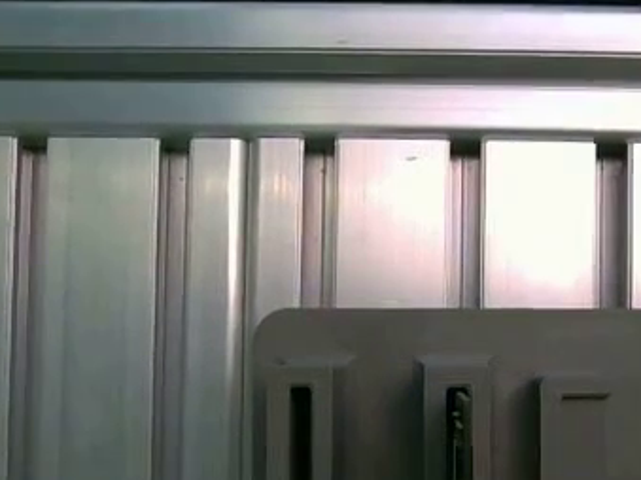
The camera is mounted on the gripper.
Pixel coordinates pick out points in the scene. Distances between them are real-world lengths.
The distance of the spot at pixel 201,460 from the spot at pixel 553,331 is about 10 centimetres.
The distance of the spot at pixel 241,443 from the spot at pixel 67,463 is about 5 centimetres.
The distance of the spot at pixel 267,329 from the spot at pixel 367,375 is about 3 centimetres.
